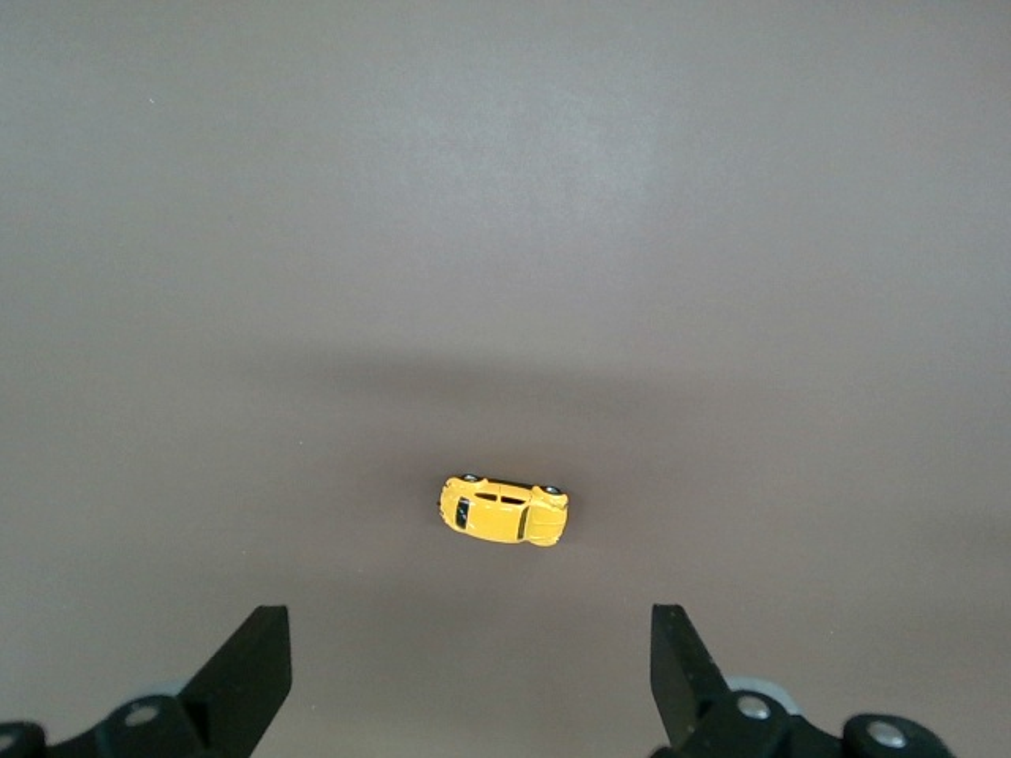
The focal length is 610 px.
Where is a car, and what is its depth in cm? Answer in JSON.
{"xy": [503, 512], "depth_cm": 48.7}
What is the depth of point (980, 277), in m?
0.482
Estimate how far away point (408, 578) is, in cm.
54.3
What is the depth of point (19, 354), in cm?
50.3
